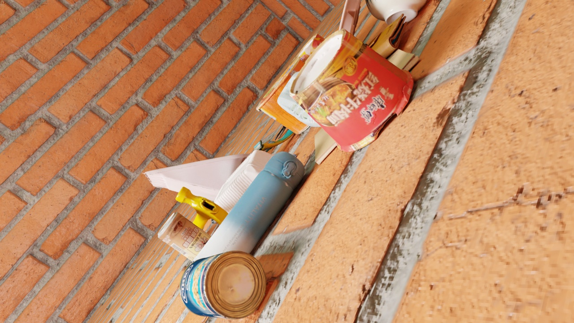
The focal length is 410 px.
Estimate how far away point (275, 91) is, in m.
0.868
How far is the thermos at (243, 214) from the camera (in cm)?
63.3
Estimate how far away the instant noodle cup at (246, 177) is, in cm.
91.1
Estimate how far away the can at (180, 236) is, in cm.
77.9
